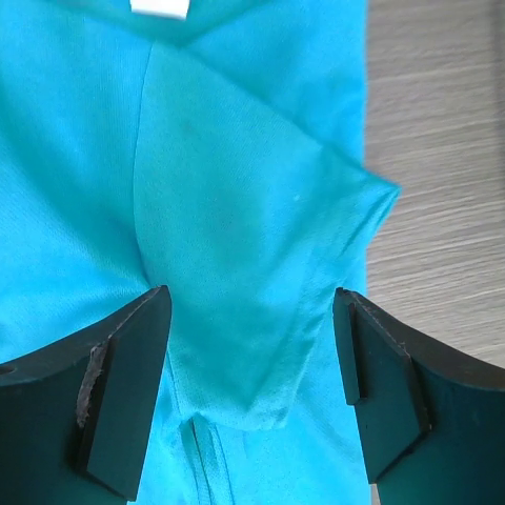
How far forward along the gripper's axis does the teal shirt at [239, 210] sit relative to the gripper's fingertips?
6.5 cm
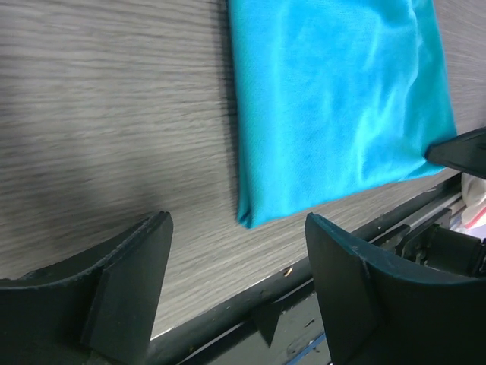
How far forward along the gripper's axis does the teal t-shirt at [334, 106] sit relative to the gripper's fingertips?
8.5 cm
